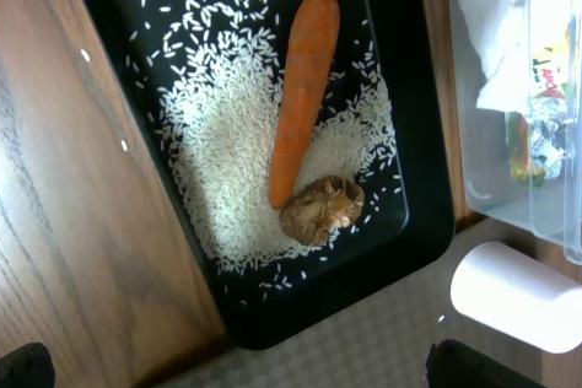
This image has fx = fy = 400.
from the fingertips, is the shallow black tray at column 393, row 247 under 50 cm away Yes.
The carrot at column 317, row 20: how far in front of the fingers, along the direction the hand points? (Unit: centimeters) About 19 cm.
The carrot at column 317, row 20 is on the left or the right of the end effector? Right.
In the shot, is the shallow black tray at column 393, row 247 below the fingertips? No.
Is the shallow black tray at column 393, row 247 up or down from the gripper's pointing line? Down.
